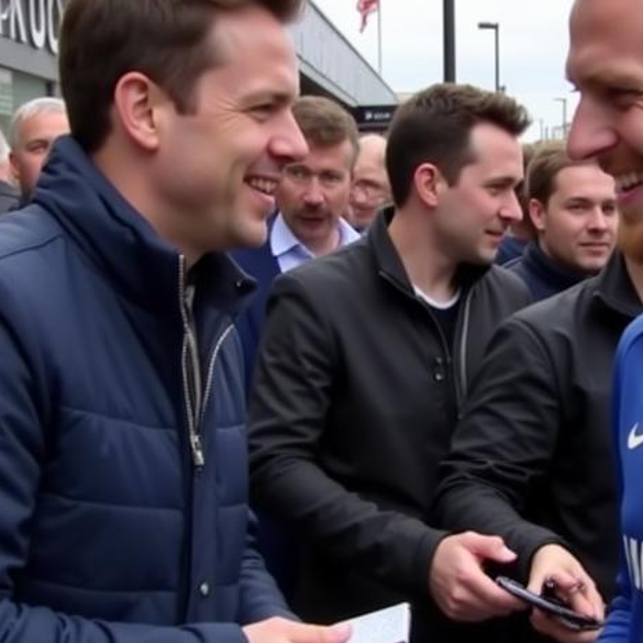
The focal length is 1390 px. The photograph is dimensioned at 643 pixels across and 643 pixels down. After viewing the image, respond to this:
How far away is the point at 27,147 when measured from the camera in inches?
205

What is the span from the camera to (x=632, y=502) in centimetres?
172

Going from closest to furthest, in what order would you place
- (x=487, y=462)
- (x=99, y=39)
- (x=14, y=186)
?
(x=99, y=39), (x=487, y=462), (x=14, y=186)

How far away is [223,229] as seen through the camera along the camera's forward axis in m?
1.99

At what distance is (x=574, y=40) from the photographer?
158 cm

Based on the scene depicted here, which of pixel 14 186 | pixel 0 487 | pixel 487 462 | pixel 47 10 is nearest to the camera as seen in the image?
pixel 0 487

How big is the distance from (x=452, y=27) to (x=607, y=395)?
12.6m

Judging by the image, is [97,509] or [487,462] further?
[487,462]

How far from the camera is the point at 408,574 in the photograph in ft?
9.66

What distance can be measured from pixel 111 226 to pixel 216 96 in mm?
237

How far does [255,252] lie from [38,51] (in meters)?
7.42

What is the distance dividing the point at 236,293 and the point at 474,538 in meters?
0.86

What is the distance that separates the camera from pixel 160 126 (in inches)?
76.6

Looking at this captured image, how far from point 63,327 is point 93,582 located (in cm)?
33

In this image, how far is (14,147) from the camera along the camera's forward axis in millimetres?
5430

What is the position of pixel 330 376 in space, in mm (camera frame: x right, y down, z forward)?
(23, 133, 3368)

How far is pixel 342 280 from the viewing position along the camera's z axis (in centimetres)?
346

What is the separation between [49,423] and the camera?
1.76 m

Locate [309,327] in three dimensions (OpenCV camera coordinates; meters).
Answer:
(-0.03, 0.02, 3.38)

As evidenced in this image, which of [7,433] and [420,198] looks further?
[420,198]

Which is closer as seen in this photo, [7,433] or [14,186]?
[7,433]

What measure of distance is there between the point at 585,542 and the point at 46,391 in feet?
5.36

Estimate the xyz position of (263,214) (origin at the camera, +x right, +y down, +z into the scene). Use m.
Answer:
(-0.08, -0.15, 2.06)
